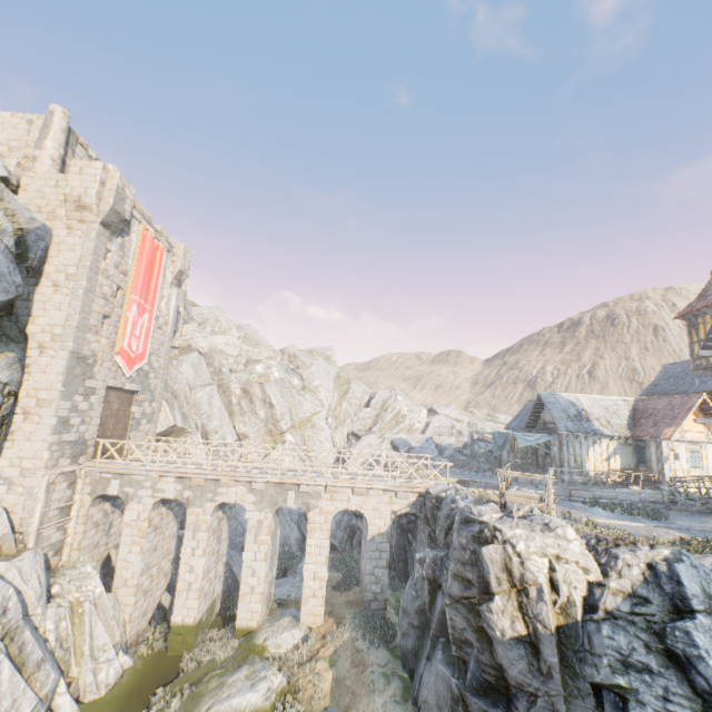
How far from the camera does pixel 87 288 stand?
17.2 m

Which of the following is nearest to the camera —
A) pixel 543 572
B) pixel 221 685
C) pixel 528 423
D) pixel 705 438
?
pixel 543 572

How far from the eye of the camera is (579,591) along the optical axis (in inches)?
348

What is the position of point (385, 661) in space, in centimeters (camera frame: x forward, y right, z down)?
(1433, 119, 1229)

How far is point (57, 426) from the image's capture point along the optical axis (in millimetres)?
16031

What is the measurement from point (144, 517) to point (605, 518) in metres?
20.5

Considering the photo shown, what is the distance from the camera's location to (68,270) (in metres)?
17.2

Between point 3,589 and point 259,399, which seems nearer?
point 3,589

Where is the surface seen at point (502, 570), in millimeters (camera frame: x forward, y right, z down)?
(10031, 4122, 6034)

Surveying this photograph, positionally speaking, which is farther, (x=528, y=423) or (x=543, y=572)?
(x=528, y=423)

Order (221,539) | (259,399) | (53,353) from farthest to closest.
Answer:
(259,399) > (221,539) > (53,353)

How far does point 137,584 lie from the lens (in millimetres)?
17047

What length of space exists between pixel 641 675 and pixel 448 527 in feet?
22.9

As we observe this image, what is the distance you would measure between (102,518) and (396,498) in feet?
50.8

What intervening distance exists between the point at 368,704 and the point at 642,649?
9502 mm

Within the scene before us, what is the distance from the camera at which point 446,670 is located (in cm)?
1089

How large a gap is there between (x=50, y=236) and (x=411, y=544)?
81.6ft

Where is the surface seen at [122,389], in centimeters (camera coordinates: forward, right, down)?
(2091, -1369, 199)

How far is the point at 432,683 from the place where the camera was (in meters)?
11.3

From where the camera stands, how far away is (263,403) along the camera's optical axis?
34781mm

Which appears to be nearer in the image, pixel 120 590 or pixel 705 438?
pixel 120 590

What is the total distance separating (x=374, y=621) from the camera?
16.6 meters

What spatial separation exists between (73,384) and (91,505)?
6.23m
